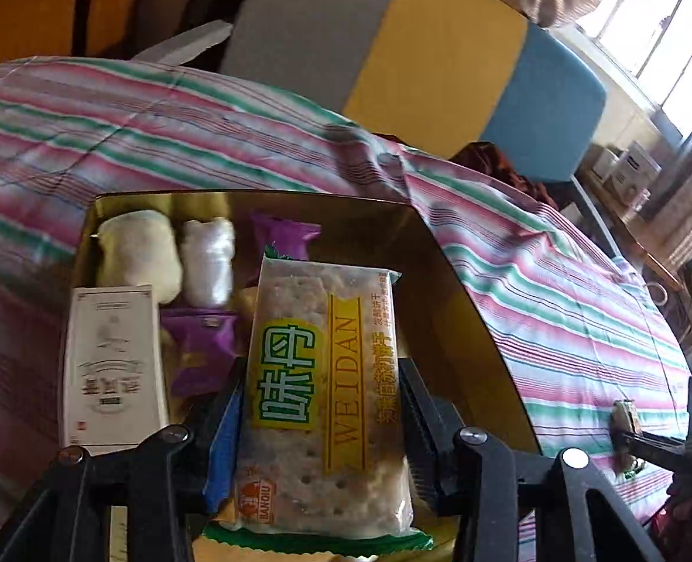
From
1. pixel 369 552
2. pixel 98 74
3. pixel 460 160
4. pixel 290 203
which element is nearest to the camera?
pixel 369 552

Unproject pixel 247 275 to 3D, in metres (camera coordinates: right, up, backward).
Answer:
(-0.072, 0.004, -0.259)

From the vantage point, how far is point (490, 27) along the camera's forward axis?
2.427ft

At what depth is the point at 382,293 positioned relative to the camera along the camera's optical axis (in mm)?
124

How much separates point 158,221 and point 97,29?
1063 millimetres

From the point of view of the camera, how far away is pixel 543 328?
0.39m

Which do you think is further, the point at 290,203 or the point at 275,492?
the point at 290,203

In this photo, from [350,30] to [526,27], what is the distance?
0.51 metres

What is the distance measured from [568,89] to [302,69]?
0.79m

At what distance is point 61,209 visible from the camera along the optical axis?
0.24 meters

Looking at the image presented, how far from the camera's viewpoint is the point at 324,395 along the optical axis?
99mm

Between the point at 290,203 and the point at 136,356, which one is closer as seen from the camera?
the point at 136,356

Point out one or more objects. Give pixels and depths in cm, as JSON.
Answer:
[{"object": "gold tin box", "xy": [454, 283], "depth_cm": 28.3}, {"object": "white carton", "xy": [114, 365], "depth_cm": 14.5}, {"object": "green-edged cracker packet", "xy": [325, 389], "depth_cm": 10.0}, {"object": "striped sheet", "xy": [38, 142], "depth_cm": 26.8}]

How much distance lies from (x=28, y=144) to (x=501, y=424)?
53.3cm

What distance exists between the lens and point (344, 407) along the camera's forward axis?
3.84 inches

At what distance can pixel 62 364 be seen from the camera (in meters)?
0.13

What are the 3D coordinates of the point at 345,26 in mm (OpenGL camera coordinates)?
(9, 653, -760)

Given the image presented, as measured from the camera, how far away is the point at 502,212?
477 millimetres
